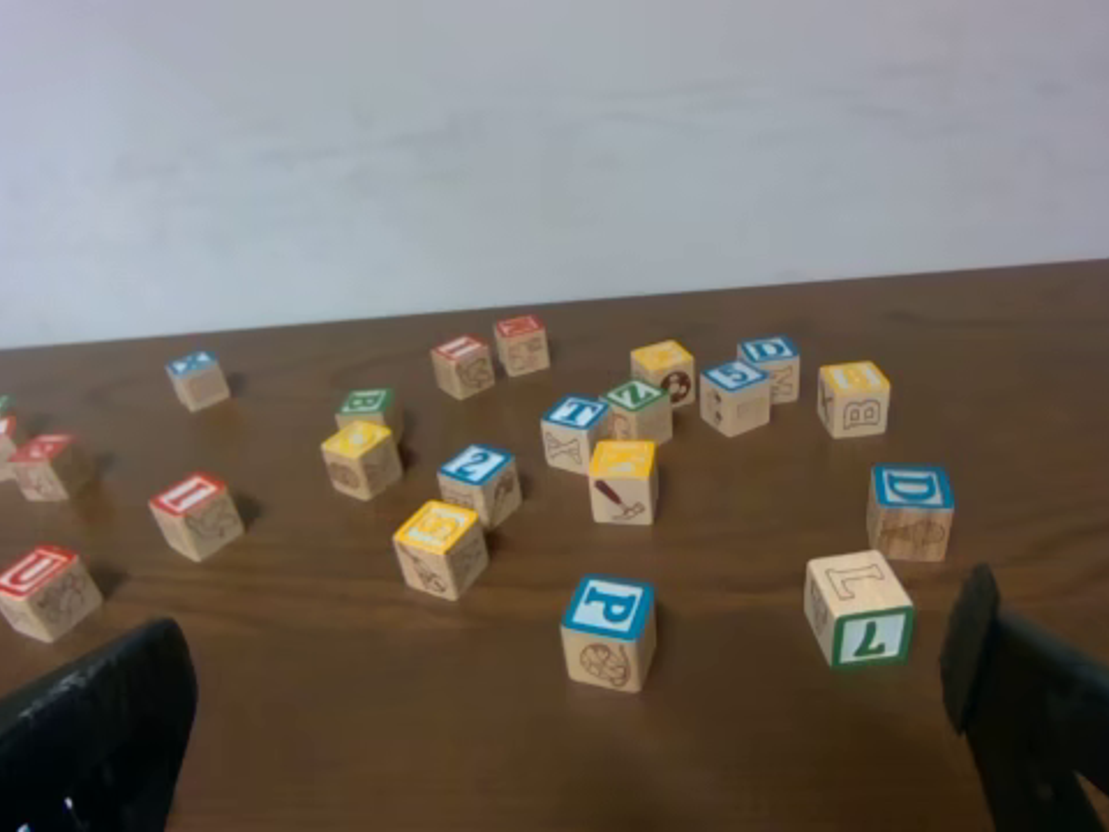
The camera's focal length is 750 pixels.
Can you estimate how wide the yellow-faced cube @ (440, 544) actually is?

Approx. 4.7cm

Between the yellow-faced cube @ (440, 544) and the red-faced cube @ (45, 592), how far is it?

Approx. 18.7cm

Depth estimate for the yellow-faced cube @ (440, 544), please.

Approx. 33.2cm

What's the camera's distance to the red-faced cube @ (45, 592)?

Approx. 34.3cm

